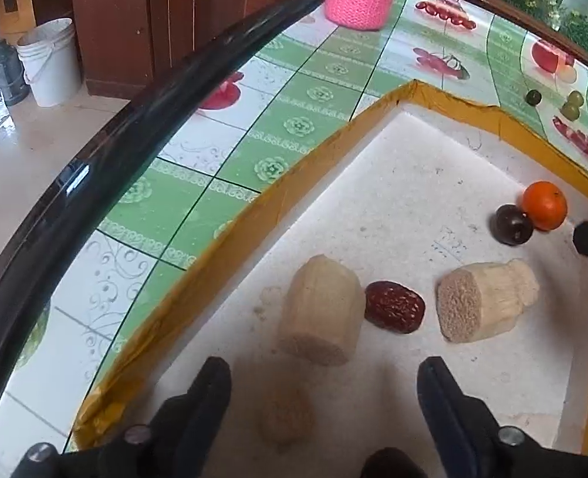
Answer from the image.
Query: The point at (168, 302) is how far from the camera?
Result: 11.3 cm
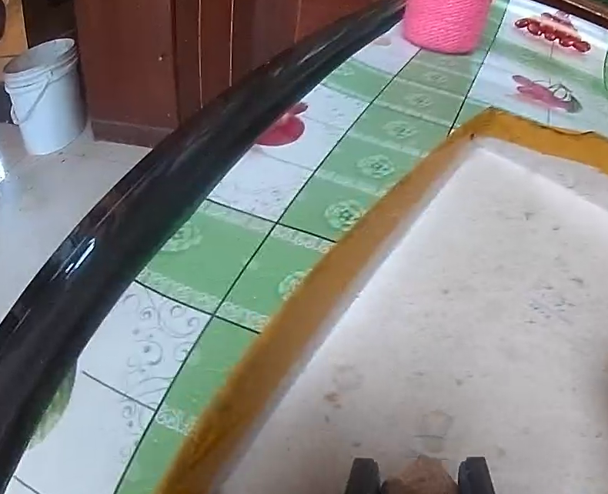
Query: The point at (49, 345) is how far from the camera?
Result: 16.6 cm
